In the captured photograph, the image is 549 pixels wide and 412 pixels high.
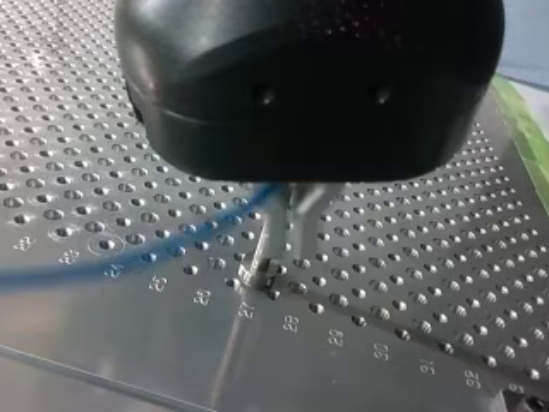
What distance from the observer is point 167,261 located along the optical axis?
0.235 m

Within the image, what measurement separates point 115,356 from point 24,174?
0.128 metres

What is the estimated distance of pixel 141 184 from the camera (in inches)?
11.18

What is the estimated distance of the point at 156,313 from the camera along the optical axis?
0.207 meters

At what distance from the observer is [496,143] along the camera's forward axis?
49.6 cm

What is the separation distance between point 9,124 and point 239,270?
0.169 meters

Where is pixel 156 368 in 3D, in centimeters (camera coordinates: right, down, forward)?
(-4.2, 5.9, 18.5)

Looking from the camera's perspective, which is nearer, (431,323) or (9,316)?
(9,316)

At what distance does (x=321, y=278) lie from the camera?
0.256m

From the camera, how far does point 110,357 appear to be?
0.602 ft

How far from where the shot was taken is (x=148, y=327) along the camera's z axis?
20.0cm

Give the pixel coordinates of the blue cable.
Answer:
(139, 253)

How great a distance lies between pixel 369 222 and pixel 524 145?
0.276 metres

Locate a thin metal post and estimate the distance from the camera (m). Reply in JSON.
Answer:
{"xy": [268, 249], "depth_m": 0.234}

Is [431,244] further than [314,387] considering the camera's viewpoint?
Yes

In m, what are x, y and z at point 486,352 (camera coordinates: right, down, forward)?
(0.096, 0.067, 0.241)

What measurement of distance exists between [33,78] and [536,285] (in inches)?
13.77

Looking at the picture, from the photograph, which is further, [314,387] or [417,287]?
[417,287]

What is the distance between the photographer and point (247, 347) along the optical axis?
20.5 centimetres
